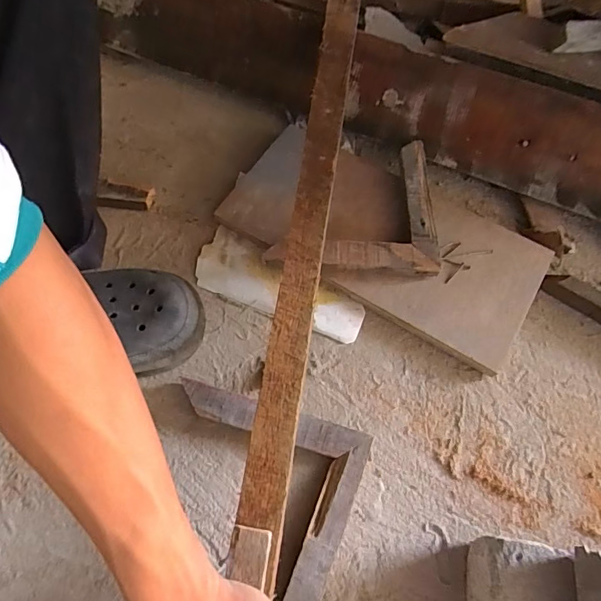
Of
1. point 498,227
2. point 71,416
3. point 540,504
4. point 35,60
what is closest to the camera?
point 71,416

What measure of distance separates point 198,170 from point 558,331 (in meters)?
0.493

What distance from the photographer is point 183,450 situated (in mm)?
449

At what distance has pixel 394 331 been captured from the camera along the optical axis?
20.18 inches

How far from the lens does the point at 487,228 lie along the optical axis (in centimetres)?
55.1

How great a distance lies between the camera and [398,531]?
16.71 inches

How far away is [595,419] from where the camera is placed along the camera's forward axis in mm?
475

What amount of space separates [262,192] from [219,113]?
0.178 meters

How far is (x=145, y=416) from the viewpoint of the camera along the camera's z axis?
272 mm

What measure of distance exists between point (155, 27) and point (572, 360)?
2.300ft

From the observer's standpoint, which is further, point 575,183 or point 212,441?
point 575,183

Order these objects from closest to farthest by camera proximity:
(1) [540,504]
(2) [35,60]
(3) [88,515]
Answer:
(3) [88,515]
(2) [35,60]
(1) [540,504]

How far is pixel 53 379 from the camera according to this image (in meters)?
0.221

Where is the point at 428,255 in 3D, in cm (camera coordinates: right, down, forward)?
(14.3, -5.0, 50.0)

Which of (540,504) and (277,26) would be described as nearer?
(540,504)

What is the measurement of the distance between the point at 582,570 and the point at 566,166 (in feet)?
1.457

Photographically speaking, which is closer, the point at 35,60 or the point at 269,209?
the point at 35,60

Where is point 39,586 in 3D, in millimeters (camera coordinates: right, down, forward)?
(-231, 253, 398)

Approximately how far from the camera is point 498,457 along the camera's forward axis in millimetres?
456

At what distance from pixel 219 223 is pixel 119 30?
0.348m

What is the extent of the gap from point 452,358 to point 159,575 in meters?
0.357

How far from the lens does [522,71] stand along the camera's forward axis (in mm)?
546

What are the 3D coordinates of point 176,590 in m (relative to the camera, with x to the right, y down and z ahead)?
(-0.076, 0.177, 0.274)
